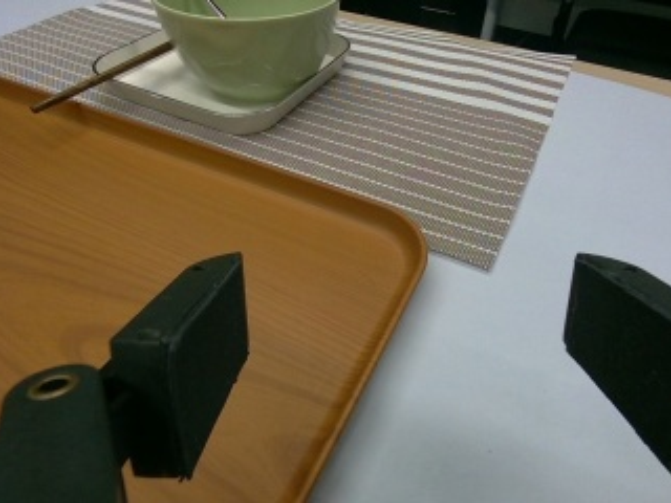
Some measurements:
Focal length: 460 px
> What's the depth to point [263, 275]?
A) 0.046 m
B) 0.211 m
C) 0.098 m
B) 0.211 m
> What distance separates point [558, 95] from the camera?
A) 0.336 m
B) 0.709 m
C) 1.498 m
A) 0.336 m
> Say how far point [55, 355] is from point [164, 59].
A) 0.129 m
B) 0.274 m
B) 0.274 m
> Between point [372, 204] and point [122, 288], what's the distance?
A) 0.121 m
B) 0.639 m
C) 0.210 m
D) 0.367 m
A) 0.121 m
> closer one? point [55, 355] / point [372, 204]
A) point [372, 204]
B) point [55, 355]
B) point [55, 355]
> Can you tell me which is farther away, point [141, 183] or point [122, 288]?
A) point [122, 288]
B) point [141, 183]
B) point [141, 183]
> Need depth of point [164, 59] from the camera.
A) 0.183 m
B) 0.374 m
B) 0.374 m
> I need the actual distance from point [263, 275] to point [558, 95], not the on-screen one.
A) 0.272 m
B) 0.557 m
A) 0.272 m
